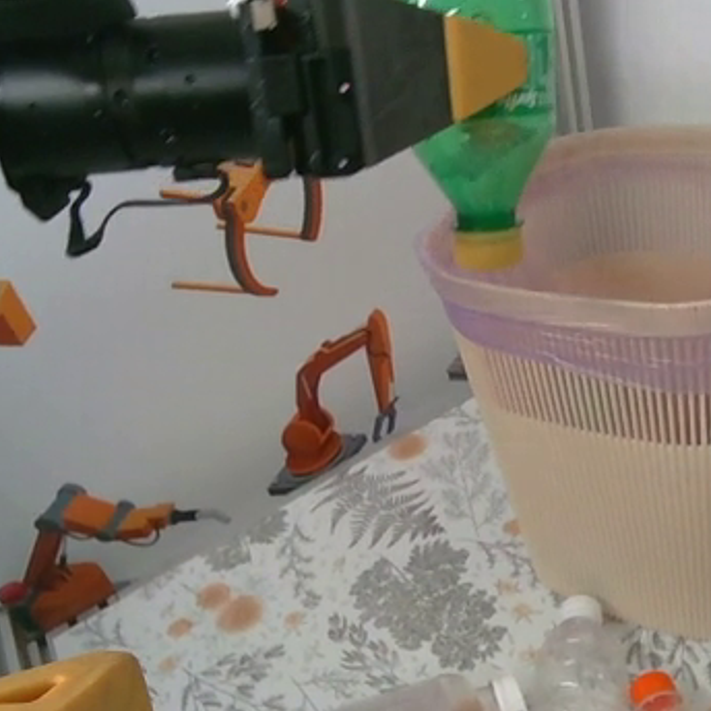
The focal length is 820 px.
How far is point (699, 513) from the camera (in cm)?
50.7
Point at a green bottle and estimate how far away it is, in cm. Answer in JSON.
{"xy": [468, 5], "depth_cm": 29.8}
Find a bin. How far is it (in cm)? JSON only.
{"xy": [664, 439], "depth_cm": 47.4}
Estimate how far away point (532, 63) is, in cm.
31.0
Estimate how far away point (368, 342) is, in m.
0.891
